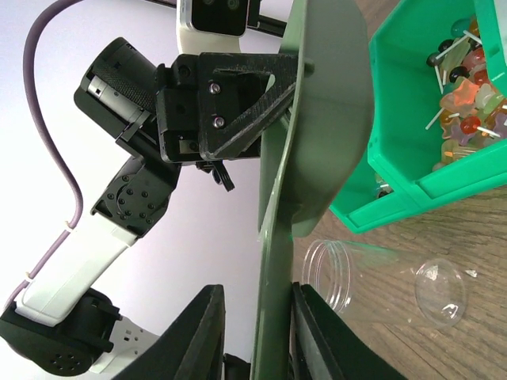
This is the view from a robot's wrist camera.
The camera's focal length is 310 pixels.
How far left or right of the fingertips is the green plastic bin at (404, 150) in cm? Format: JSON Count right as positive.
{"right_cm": 13.2}
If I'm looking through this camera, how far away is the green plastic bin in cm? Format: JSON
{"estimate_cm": 27.5}
